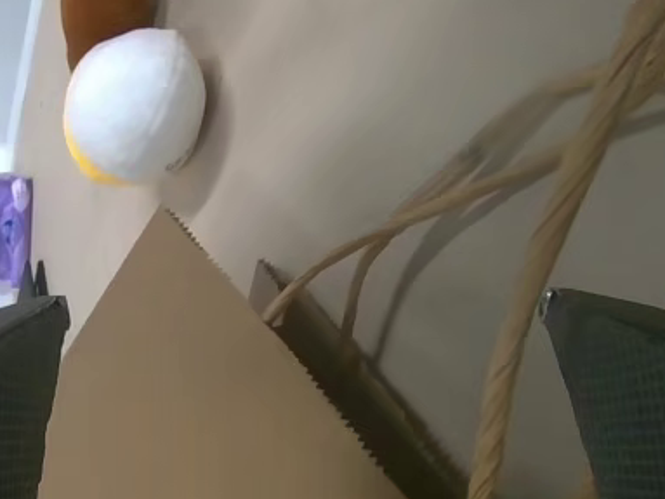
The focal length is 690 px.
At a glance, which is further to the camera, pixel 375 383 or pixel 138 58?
pixel 138 58

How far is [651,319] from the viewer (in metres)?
0.09

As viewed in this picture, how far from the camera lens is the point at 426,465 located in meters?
0.16

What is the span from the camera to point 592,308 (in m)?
0.09

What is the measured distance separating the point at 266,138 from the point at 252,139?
1.2 cm

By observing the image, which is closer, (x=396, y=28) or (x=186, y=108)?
(x=396, y=28)

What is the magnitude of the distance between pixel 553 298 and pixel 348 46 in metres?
0.13

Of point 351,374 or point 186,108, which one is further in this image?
point 186,108

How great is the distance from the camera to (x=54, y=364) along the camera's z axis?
9.1 centimetres

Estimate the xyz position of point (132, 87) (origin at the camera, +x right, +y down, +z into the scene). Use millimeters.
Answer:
(-79, -65, 268)

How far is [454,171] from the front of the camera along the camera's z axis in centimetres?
16.4

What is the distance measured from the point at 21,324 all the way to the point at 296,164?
15.9cm

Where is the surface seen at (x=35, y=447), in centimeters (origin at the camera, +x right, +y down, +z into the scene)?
(-3.7, 2.5, 8.1)

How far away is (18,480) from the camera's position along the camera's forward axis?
0.07 metres

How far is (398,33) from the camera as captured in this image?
187 mm

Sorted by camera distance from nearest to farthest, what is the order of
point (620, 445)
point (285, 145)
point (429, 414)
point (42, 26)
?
point (620, 445), point (429, 414), point (285, 145), point (42, 26)

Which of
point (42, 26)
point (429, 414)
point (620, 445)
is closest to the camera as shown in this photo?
point (620, 445)

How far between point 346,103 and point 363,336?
0.07m

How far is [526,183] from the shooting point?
0.477ft

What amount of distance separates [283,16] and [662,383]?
0.20m

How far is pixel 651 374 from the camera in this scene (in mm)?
80

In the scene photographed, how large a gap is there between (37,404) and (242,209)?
7.33 inches

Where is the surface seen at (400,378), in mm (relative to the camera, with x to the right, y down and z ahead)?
(17, 33, 176)
